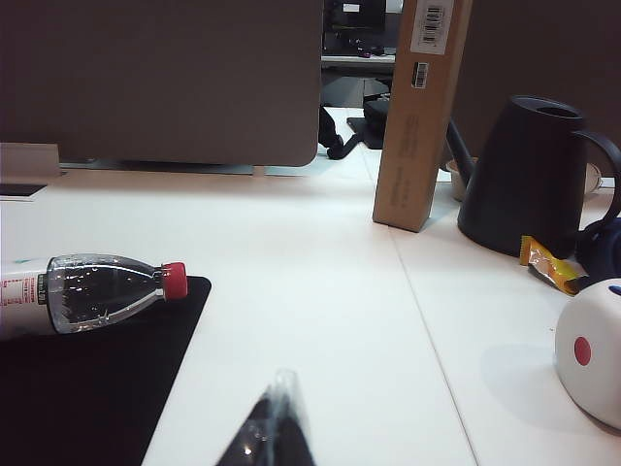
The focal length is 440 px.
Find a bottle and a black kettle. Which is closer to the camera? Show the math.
Bottle: at (103, 291), depth: about 35.6 cm
Black kettle: at (524, 175), depth: about 51.6 cm
Depths: 35.6 < 51.6
Answer: bottle
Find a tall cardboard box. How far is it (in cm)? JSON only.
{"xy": [419, 107], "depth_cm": 53.3}
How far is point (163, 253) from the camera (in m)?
0.51
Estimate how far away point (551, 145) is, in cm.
49.6
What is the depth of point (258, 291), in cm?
44.6
